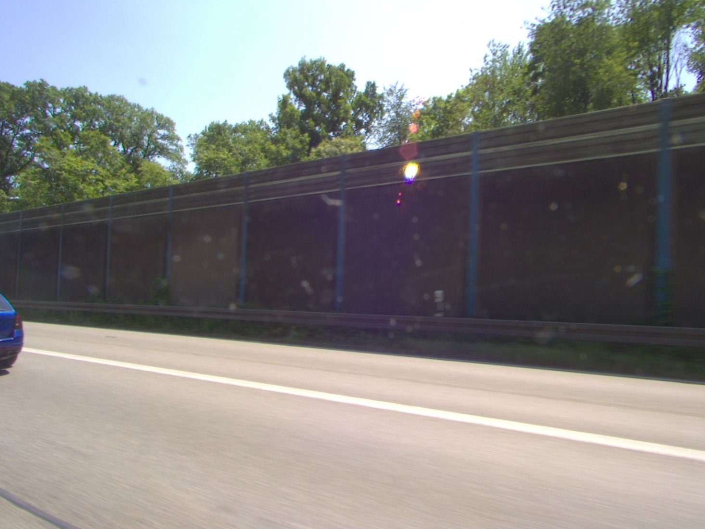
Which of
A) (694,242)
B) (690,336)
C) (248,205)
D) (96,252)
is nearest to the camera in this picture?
(690,336)

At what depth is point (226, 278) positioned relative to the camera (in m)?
16.2

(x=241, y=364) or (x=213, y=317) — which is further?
(x=213, y=317)

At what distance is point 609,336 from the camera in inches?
327

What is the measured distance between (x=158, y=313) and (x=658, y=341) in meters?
14.2

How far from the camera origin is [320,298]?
13.9 metres

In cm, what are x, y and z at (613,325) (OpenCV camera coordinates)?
(543, 122, 949)

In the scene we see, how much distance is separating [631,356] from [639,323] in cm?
113

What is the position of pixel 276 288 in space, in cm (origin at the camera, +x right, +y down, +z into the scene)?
(-238, 73, 1488)

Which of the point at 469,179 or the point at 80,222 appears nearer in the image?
the point at 469,179

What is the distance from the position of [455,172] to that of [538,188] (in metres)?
2.14

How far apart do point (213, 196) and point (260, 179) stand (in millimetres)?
2364

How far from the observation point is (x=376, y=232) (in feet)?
42.4

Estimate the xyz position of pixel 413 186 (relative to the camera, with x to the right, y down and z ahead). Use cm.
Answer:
(161, -197, 1234)

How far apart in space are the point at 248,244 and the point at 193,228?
9.66ft

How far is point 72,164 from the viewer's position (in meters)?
46.4

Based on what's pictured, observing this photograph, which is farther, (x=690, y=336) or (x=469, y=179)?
(x=469, y=179)

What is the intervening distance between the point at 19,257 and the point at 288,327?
62.6 feet

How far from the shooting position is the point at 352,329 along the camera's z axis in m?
12.3

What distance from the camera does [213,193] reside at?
671 inches

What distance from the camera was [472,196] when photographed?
37.6 ft

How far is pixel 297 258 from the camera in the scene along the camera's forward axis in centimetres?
1448

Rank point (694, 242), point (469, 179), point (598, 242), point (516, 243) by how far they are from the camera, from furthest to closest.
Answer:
1. point (469, 179)
2. point (516, 243)
3. point (598, 242)
4. point (694, 242)
